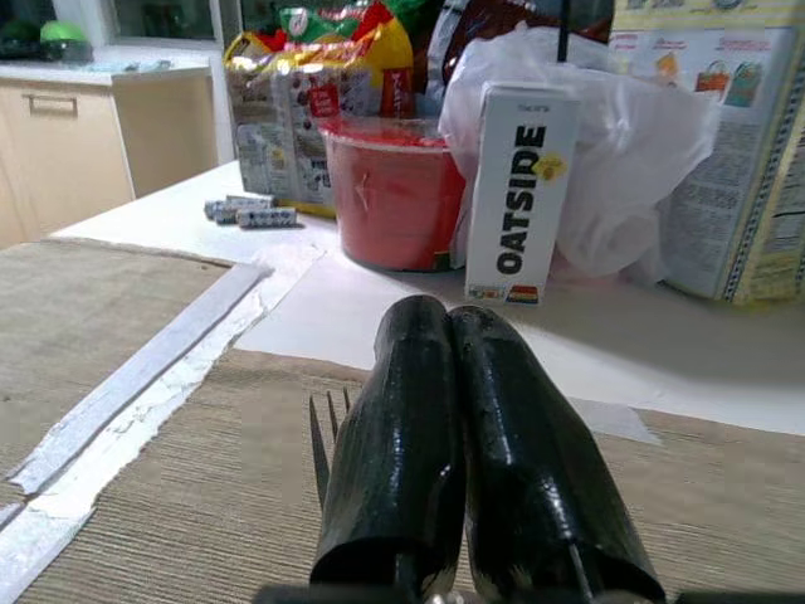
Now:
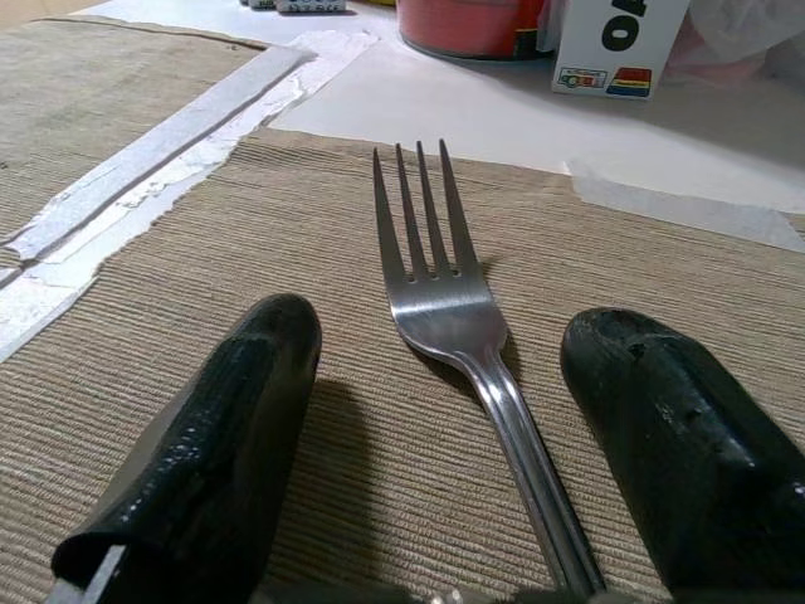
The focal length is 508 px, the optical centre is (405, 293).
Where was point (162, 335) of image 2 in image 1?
[154, 560]
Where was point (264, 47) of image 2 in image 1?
[230, 265]
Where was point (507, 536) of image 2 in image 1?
out of view
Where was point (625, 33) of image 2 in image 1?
[513, 262]
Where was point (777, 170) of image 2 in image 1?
[633, 369]
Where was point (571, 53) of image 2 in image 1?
[475, 275]
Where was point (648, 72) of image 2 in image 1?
[534, 288]
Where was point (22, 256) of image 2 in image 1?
[25, 490]
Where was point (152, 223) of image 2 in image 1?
[140, 449]
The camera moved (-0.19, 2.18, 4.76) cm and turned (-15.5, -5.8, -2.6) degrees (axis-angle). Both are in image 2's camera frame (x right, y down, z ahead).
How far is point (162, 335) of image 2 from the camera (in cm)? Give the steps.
In image 1: (154, 560)
Lens distortion: small
With the camera's turn undone = (154, 560) rotated by (15.5, 5.8, 2.6) degrees = (227, 387)
Disparity in x = 227 - 162 = 65 px
Pixels from centre = 227 - 405 = -178 px
Depth = (focal length · move right - pixels from centre · move ahead) / disparity = (508 · (-0.19) - (-178) · 4.76) / 65 = (-96.52 - (-847.28)) / 65 = 750.76 / 65 = 11.6 cm
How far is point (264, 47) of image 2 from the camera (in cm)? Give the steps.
In image 1: (230, 265)
Lens distortion: small
With the camera's turn undone = (230, 265) rotated by (15.5, 5.8, 2.6) degrees = (283, 117)
Disparity in y = 117 - 47 = 70 px
Pixels from centre = 117 - 293 = -176 px
Depth = (focal length · move down - pixels from centre · move ahead) / disparity = (508 · 2.18 - (-176) · 4.76) / 70 = (1107.44 - (-837.76)) / 70 = 1945.2 / 70 = 27.8 cm
